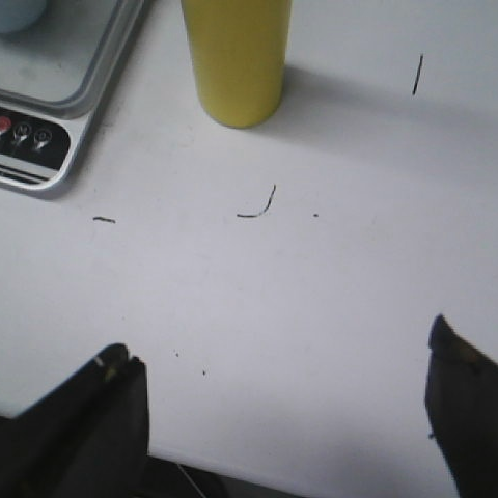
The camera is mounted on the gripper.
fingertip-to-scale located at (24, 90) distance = 31 cm
